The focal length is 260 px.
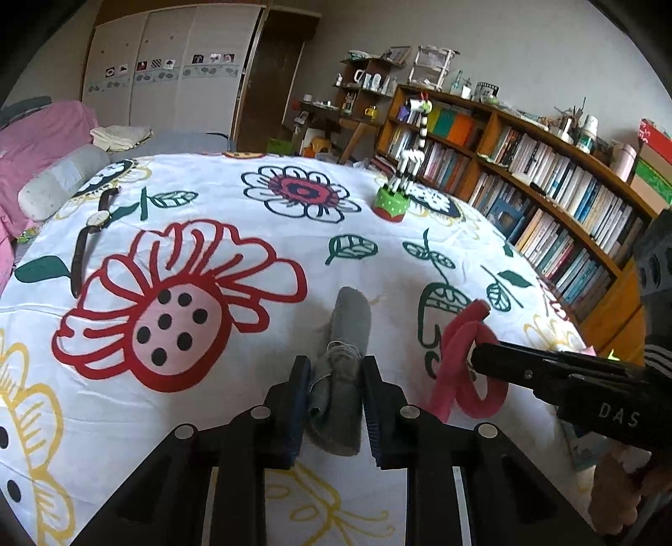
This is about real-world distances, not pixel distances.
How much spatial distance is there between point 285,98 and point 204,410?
5210 millimetres

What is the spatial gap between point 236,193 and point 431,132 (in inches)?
56.54

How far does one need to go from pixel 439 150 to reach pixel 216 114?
274.7cm

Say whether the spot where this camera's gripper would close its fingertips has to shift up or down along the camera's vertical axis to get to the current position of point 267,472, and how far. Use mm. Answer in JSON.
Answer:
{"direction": "down", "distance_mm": 51}

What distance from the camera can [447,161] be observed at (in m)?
1.149

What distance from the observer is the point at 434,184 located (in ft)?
3.936

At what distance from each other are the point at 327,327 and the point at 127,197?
280 millimetres

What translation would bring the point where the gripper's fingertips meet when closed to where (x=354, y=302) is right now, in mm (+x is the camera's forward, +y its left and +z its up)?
(6, -9, 32)

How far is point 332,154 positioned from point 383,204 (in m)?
2.355

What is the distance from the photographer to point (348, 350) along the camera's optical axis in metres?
0.118

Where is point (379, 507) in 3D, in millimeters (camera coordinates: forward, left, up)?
(101, -22, -111)

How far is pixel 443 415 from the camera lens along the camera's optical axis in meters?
0.131

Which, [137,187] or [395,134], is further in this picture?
[395,134]

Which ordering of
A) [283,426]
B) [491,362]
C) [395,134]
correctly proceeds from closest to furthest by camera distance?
[283,426] < [491,362] < [395,134]

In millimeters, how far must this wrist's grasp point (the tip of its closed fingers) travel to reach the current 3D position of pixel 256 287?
86

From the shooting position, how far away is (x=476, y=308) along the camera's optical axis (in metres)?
0.155

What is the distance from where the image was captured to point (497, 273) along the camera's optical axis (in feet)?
1.055

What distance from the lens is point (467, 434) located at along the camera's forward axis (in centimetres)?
6.9

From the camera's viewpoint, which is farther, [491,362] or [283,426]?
[491,362]

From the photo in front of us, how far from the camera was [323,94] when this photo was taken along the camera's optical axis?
2536 mm

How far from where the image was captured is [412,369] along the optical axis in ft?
0.557

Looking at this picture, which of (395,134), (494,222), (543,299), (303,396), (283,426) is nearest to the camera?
(283,426)

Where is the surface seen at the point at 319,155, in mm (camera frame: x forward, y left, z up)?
(2279, 178, 1383)

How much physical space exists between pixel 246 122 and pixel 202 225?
12.932 feet

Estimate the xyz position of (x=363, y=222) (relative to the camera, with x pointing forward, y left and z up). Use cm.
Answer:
(29.0, -2.9, 8.5)

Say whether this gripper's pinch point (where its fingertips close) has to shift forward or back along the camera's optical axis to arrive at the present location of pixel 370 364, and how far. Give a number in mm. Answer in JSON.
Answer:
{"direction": "back", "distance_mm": 18}

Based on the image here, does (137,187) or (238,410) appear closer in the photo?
(238,410)
